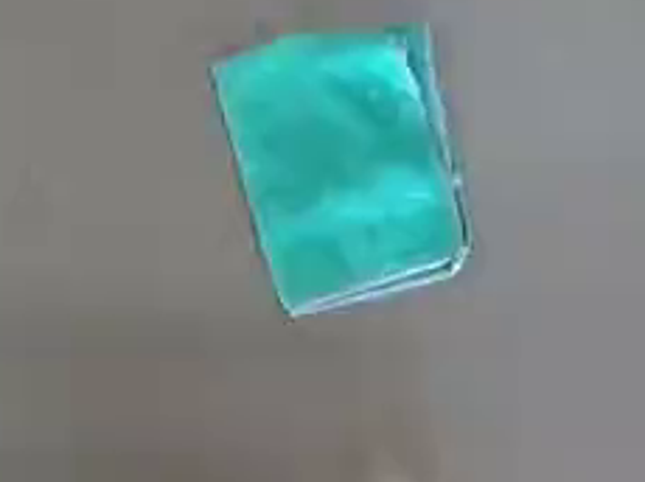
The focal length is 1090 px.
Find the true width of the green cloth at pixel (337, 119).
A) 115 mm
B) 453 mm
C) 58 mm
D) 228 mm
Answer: A)
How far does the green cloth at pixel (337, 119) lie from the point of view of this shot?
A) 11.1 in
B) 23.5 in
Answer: B)
